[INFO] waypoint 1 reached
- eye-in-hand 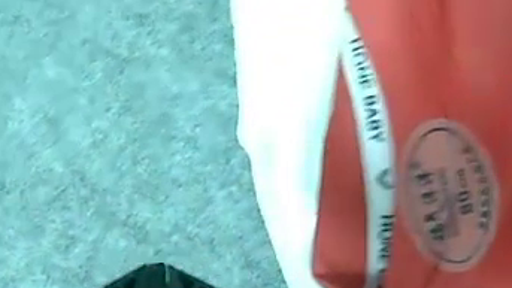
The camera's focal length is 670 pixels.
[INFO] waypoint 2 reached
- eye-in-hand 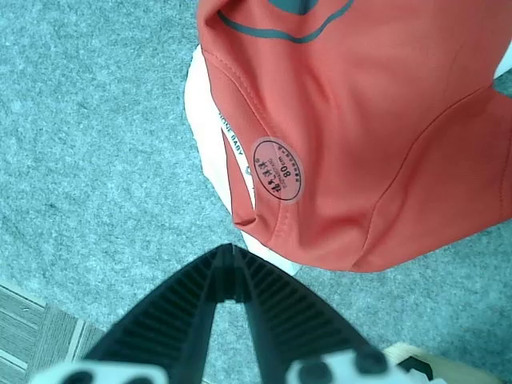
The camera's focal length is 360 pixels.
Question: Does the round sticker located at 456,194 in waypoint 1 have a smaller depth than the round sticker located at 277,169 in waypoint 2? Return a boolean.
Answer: true

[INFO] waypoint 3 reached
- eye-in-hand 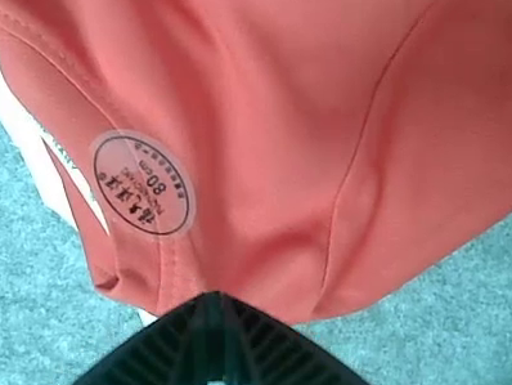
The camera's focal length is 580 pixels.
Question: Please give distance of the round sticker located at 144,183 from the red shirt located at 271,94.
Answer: around 4.8cm

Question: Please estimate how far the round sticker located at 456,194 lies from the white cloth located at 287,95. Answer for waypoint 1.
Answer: around 5.6cm

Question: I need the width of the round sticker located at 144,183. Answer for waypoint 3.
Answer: around 2.2cm

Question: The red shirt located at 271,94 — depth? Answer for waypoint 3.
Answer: around 18.1cm

